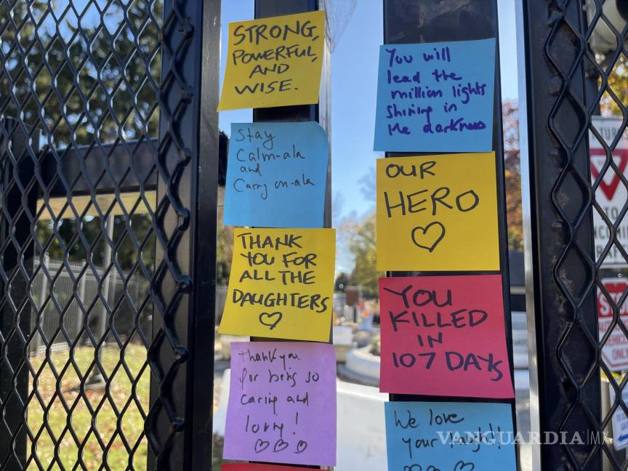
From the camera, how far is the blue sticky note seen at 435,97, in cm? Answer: around 39 centimeters
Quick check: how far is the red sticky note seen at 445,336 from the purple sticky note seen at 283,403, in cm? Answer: around 12 centimeters
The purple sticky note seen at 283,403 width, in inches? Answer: around 3 inches
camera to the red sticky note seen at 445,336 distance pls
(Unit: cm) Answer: around 38 centimeters
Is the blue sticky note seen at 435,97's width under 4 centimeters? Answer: no
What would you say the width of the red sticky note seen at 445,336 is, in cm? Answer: around 8 centimeters
